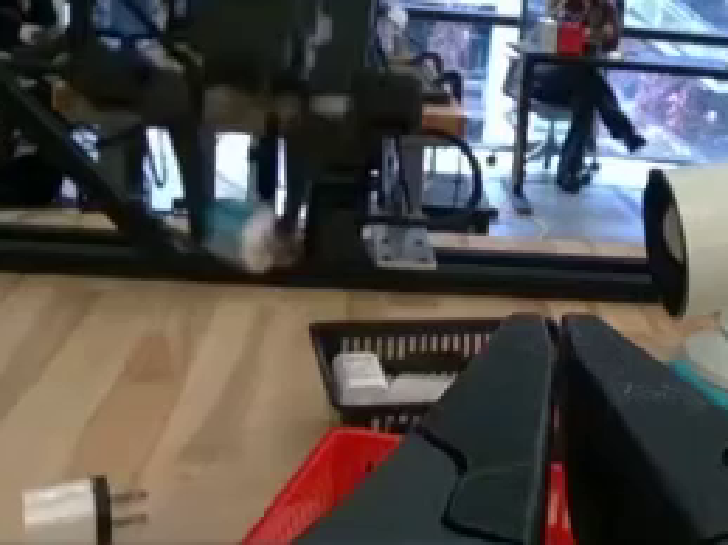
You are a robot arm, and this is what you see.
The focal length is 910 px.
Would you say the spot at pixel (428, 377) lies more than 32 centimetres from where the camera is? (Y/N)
Y.
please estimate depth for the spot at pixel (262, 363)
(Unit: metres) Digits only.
0.627
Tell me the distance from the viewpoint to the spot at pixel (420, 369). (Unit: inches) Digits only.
22.3
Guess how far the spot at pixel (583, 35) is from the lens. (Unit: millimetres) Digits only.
4011
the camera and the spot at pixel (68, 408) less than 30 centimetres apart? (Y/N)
N.
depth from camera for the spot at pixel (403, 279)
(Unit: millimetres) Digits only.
768
